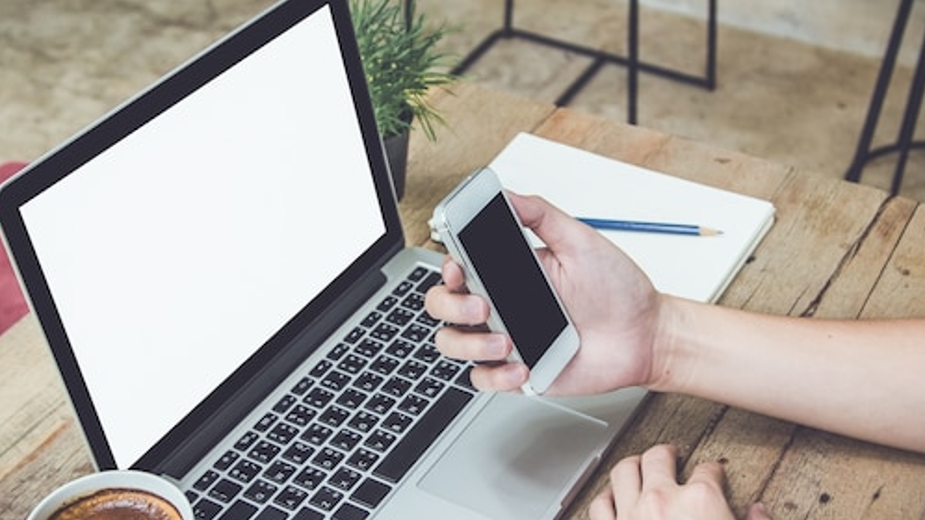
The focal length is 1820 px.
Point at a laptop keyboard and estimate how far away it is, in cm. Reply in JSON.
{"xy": [337, 437], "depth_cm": 102.0}
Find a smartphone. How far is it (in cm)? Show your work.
Location: (506, 275)
Edge pixels: (459, 184), (558, 374)
Size in pixels = √((558 - 459)² + (374 - 184)²) = 214 px
Actual size ≈ 11.7 cm
Depth = focal length × actual size / size in pixels = 1820 × 11.7 / 214 = 99.5 cm
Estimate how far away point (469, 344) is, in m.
0.993
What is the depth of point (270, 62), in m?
1.029
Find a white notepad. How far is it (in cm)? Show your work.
Location: (643, 201)
Edge pixels: (502, 153), (747, 257)
Size in pixels = √((747 - 502)² + (257 - 153)²) = 266 px
Actual size ≈ 17.9 cm
Depth = focal length × actual size / size in pixels = 1820 × 17.9 / 266 = 122.5 cm
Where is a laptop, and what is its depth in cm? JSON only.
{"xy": [288, 342], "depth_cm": 106.5}
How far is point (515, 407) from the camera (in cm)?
105.3
